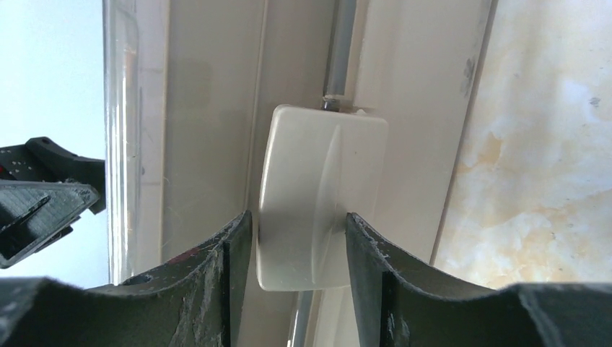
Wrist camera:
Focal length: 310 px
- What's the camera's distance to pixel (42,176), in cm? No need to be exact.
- 31 centimeters
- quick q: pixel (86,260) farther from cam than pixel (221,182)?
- Yes
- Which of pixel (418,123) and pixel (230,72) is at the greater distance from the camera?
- Pixel (418,123)
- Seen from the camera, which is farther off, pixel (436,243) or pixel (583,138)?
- Pixel (436,243)
